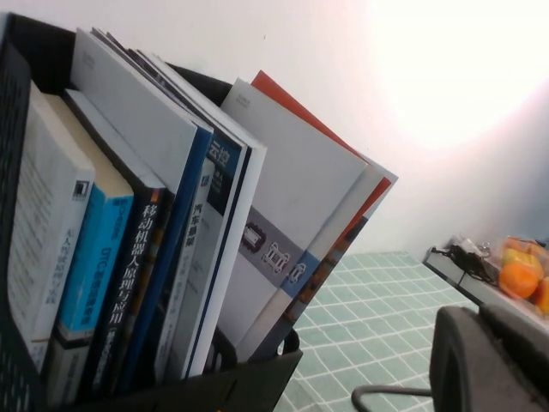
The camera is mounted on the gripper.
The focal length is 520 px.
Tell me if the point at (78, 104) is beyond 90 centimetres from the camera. No
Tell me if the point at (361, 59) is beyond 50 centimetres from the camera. Yes
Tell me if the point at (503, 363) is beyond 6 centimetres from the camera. Yes
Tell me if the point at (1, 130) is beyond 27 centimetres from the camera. Yes
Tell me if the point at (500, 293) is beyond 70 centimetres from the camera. Yes
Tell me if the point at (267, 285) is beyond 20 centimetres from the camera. Yes
